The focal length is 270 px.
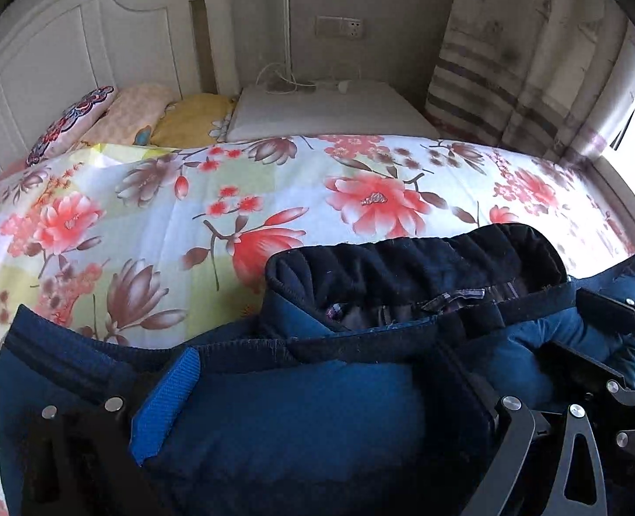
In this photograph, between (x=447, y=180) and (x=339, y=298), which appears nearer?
(x=339, y=298)

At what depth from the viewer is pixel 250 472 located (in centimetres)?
6.4

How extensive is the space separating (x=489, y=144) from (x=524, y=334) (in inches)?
28.99

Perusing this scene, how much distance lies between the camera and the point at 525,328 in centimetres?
10.3

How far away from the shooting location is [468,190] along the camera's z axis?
0.223 metres

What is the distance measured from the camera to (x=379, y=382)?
0.091m

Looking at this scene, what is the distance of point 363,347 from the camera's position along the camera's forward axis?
102 mm

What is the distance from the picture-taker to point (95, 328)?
0.131 meters

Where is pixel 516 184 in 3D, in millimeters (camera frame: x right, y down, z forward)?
(231, -89, 244)

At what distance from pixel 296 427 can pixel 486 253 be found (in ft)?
0.507

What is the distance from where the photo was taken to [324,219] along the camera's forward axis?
0.191m

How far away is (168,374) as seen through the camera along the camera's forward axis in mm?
79

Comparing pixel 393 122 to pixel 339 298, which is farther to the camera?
pixel 393 122

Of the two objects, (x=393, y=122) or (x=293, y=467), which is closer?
(x=293, y=467)

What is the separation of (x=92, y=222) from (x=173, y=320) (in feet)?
0.502

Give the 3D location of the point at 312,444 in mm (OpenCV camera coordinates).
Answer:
(-1, 60, 72)

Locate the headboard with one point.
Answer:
[71, 48]

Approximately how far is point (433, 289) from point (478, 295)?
31mm
